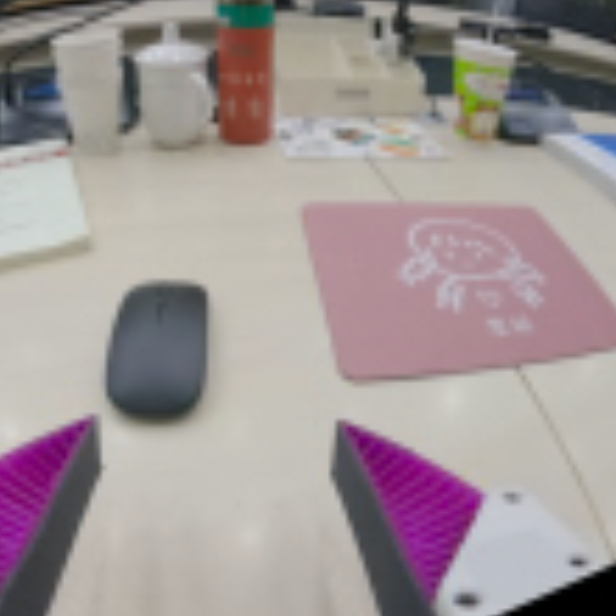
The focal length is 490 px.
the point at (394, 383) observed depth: 11.7 in.
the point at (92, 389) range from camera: 10.6 in.
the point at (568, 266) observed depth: 16.1 in.
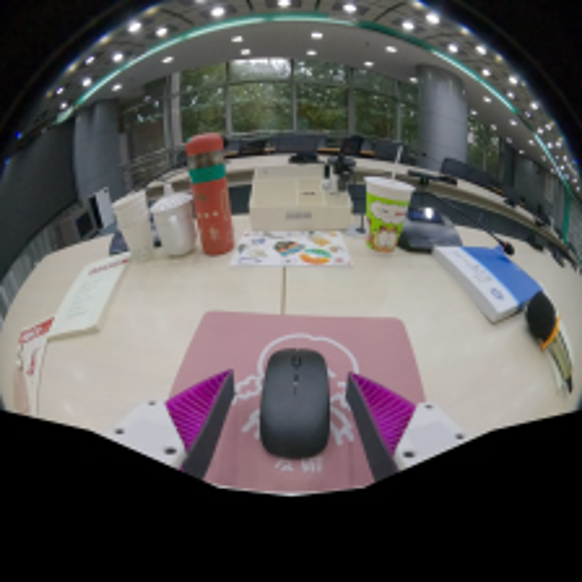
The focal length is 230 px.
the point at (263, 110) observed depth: 143.6 in.
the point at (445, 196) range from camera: 55.2 in.
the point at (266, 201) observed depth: 19.2 in.
